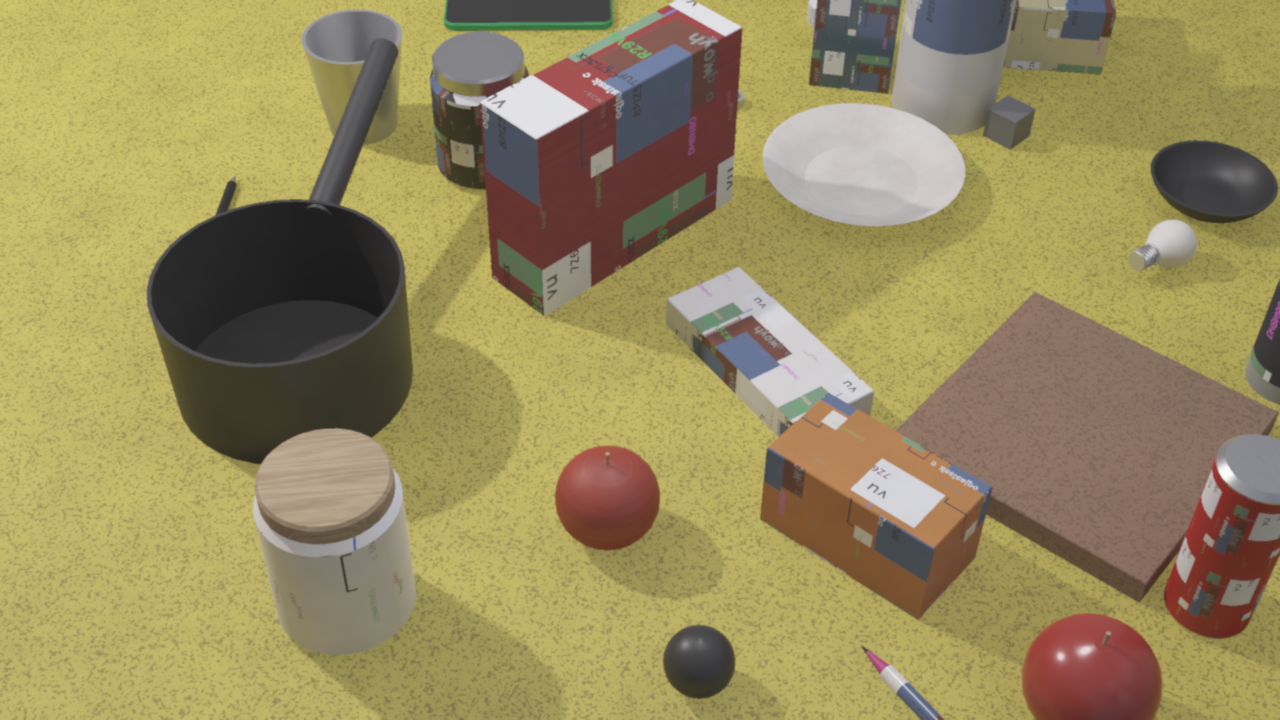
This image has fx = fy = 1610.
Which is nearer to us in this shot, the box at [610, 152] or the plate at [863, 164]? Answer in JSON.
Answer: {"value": "box"}
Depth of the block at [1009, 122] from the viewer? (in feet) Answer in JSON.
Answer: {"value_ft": 4.4}
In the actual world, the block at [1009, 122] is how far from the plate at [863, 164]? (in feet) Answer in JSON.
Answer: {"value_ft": 0.4}
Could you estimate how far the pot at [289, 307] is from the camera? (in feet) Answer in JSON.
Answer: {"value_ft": 3.9}
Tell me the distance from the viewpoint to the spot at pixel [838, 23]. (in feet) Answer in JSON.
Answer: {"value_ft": 4.5}
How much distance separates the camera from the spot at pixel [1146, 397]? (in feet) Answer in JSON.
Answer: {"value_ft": 3.6}
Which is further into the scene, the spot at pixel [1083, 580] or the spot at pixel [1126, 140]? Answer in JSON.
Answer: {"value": "spot at pixel [1126, 140]"}
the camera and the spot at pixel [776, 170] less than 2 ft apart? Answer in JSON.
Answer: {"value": false}
